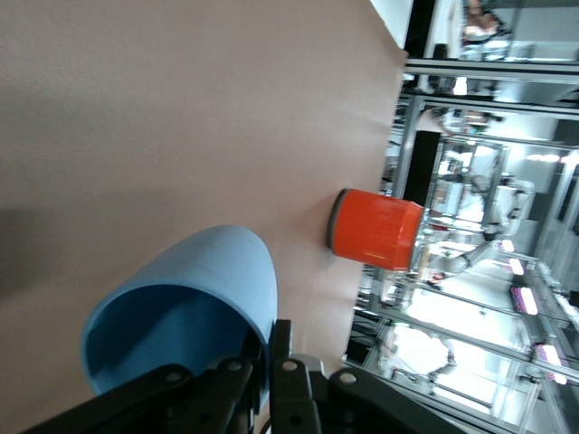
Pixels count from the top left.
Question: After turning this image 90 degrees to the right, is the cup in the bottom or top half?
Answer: Top.

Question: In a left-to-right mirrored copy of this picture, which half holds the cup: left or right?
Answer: Right.

